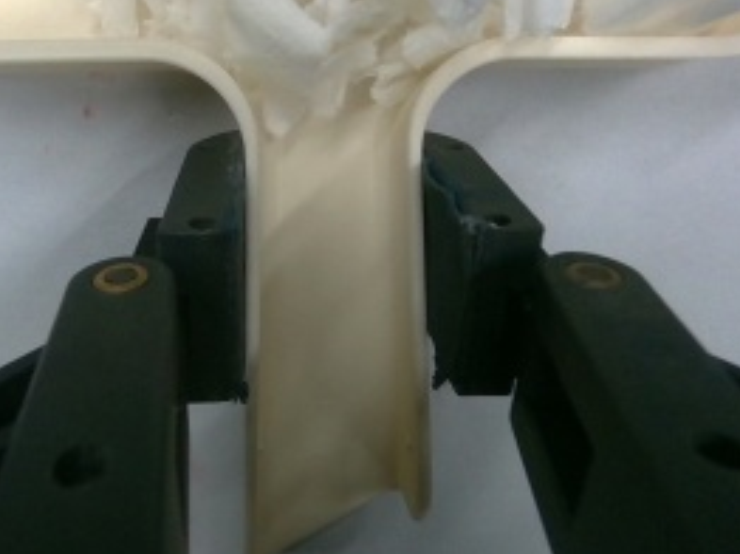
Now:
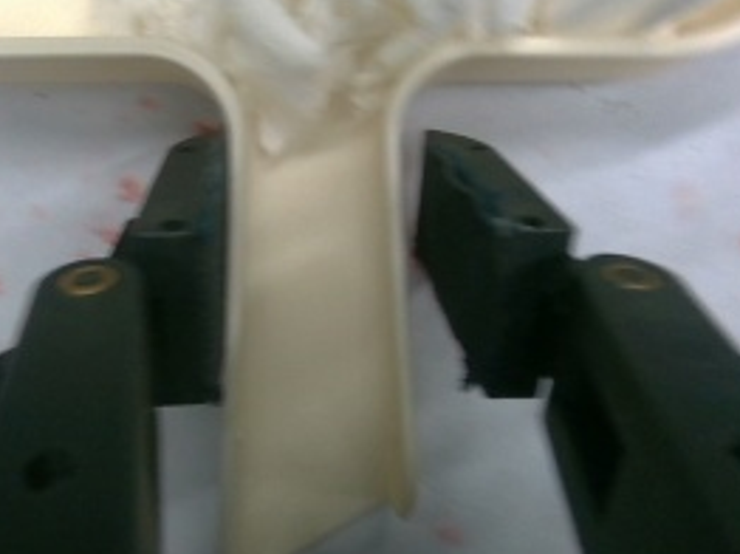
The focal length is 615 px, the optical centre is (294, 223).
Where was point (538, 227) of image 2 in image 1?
on the gripper
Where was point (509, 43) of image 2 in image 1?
moved
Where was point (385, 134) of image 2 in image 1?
moved
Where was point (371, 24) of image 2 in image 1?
moved
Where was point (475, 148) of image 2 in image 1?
on the gripper
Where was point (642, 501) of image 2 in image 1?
on the gripper
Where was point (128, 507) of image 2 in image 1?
on the gripper
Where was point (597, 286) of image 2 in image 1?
on the gripper
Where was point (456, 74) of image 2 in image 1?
moved
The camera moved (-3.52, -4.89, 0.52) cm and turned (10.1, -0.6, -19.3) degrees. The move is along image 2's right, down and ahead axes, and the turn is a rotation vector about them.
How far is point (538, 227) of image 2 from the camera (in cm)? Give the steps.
Match in image 1: it moves with the camera, so can't triangulate
Estimated depth ≈ 7.1 cm
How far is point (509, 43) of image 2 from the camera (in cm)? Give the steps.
Match in image 1: it moved, so can't triangulate
Estimated depth ≈ 8.7 cm
